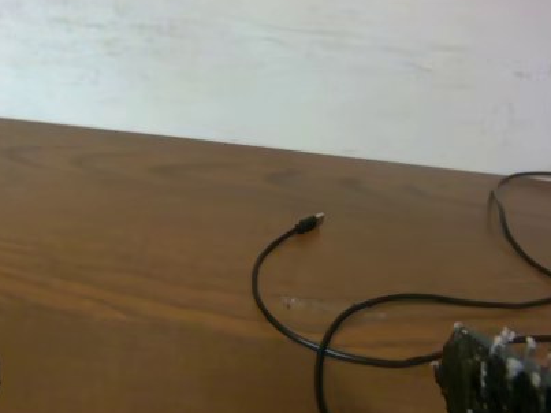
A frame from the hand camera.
(1) As seen in the photo, which lies farther from the camera: the spot at pixel (x=75, y=209) or the spot at pixel (x=308, y=52)? Use a full sentence.
Solution: Of the two, the spot at pixel (x=75, y=209) and the spot at pixel (x=308, y=52), the farther is the spot at pixel (x=308, y=52).
(2) Give the 3D distance separating the spot at pixel (x=270, y=85) and the spot at pixel (x=308, y=52). Use a full sentence.
Solution: The straight-line distance between the spot at pixel (x=270, y=85) and the spot at pixel (x=308, y=52) is 2.4 inches.
(3) What's the depth to the spot at pixel (x=405, y=268)? Use a full sentence.
Solution: The range from the camera to the spot at pixel (x=405, y=268) is 16.6 inches.
(4) does the spot at pixel (x=278, y=290) sit further than 30 inches away from the lens
Solution: No
(5) how far away is the spot at pixel (x=270, y=85) from the camera in this shot
Use a full sentence.
Solution: The range from the camera to the spot at pixel (x=270, y=85) is 22.8 inches.
